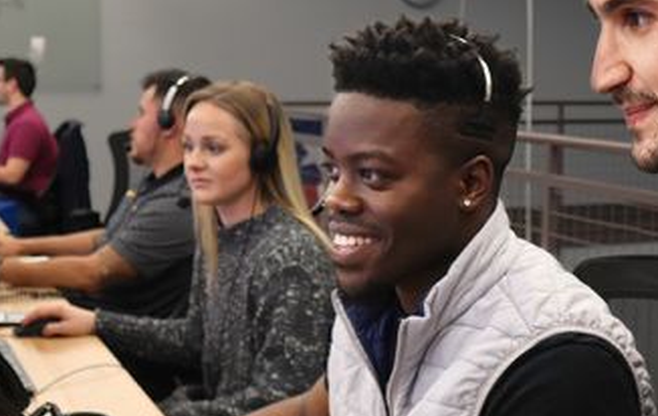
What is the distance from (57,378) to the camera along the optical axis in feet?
8.61

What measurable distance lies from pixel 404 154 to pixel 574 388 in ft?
1.20

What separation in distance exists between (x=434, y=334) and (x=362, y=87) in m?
0.31

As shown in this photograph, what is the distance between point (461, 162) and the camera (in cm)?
151

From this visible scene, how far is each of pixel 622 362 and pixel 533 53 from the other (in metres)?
10.8

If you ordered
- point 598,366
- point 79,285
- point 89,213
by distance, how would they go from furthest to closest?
point 89,213, point 79,285, point 598,366

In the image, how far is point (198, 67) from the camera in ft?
35.8

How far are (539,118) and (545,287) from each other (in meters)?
10.6

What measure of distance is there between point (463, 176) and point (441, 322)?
182 millimetres

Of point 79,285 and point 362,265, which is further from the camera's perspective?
point 79,285

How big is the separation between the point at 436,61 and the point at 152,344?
1.66 meters

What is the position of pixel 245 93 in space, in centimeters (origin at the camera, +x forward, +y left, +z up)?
(290, 18, 25)

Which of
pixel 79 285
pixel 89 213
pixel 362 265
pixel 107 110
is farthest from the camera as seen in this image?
pixel 107 110

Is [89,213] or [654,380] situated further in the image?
[89,213]

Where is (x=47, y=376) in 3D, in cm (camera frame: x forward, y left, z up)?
(265, 55, -34)

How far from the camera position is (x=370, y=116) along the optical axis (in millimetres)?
1522

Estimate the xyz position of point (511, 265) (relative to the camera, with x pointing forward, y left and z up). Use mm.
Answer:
(1444, -206, -65)

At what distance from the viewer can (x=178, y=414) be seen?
95.4 inches

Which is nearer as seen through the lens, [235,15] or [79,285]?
[79,285]

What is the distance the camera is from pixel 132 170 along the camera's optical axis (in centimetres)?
699

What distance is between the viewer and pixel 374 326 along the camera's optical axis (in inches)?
63.1

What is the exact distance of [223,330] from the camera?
105 inches

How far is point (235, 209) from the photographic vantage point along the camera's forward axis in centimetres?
280
